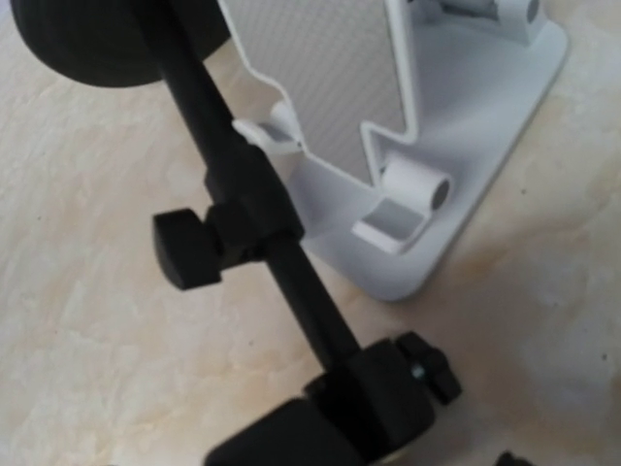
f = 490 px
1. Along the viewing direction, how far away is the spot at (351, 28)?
0.096 m
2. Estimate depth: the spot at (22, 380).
0.243 m
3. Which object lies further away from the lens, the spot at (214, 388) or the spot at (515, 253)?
the spot at (214, 388)
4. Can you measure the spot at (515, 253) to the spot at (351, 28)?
0.084 m
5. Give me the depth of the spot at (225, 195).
0.145 m
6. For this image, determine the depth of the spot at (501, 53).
0.157 m
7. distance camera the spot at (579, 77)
0.146 m
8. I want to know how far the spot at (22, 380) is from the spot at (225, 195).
0.187 m
